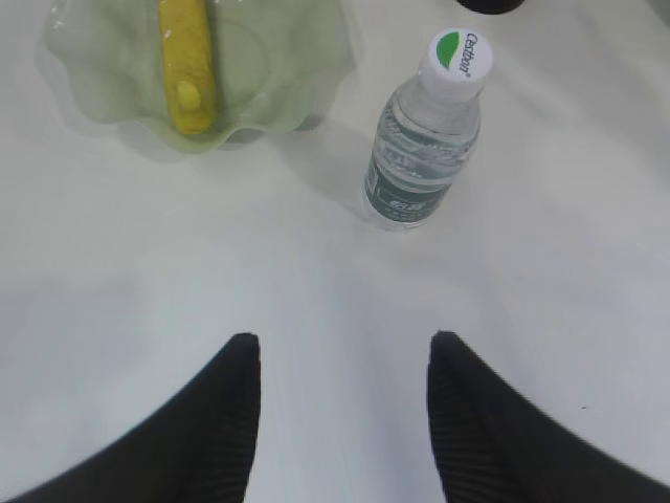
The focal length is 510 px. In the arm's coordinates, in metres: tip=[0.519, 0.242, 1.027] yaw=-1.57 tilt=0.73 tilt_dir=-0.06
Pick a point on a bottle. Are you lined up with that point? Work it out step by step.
Bottle: pixel (429, 121)
Spot straight below the gripper: (317, 409)
Gap right in the image ≈ 0.052 m
Gap up in the image ≈ 0.138 m
Image right, in the arm's axes = (cos(yaw), sin(yaw)) = (cos(-1.57), sin(-1.57)) = (0.001, -1.000)
Image up, in the arm's axes = (-sin(yaw), cos(yaw)) = (1.000, 0.001)
Move = gap right × image right + gap up × image up = 0.052 × (0.001, -1.000) + 0.138 × (1.000, 0.001) = (0.138, -0.052) m
Target = tip + move = (0.519, 0.242) + (0.138, -0.052) = (0.657, 0.190) m
Distance to move = √(0.138² + (-0.052)²) = 0.147 m
Lined up (within 0.02 m)? 0.147 ≥ 0.02, so no
